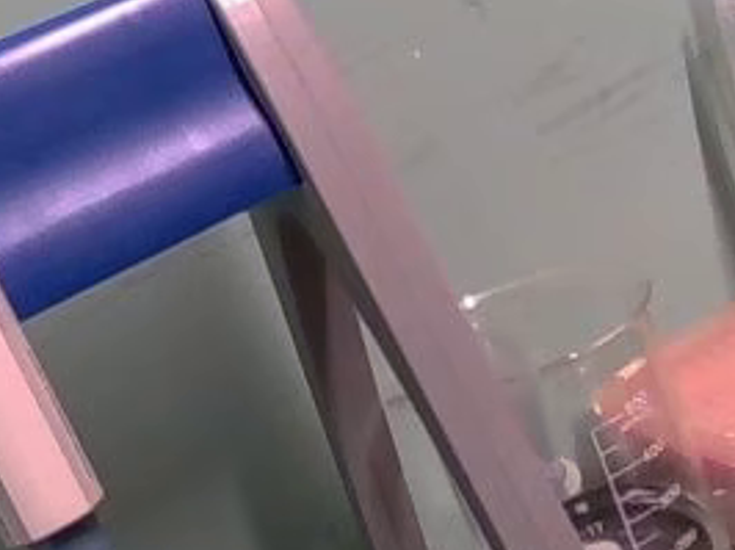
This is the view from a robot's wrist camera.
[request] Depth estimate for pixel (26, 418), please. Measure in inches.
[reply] 9.6 in.
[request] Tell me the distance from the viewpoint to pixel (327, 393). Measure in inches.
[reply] 17.4 in.
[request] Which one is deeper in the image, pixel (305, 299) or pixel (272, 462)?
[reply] Pixel (272, 462).
